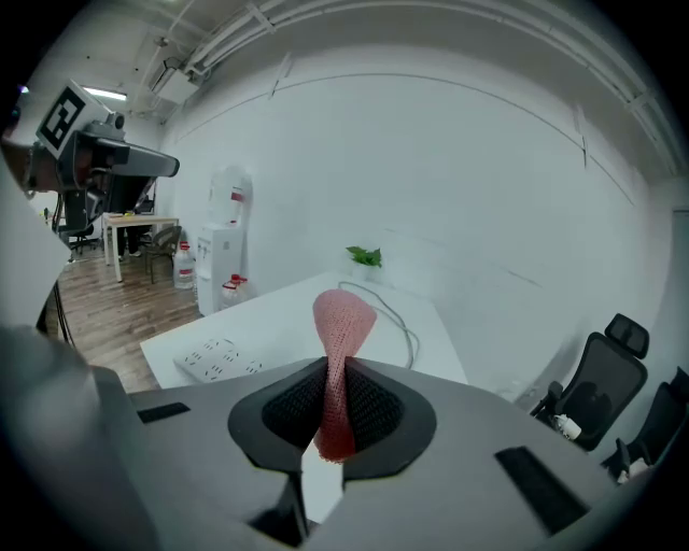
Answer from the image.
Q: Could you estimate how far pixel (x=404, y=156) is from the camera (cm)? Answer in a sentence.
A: The range from the camera to pixel (x=404, y=156) is 76.0 cm.
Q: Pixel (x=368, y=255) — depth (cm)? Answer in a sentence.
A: Seen from the camera, pixel (x=368, y=255) lies at a depth of 87.2 cm.
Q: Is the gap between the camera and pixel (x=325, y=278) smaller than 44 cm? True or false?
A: False
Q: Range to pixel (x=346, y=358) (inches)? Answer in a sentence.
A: Pixel (x=346, y=358) is at a depth of 4.0 in.
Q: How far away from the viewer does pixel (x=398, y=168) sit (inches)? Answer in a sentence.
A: Looking through the camera, pixel (x=398, y=168) is about 30.9 in away.
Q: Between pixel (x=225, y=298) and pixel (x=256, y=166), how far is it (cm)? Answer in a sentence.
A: In the real scene, pixel (x=256, y=166) and pixel (x=225, y=298) are separated by 107.9 cm, point to point.
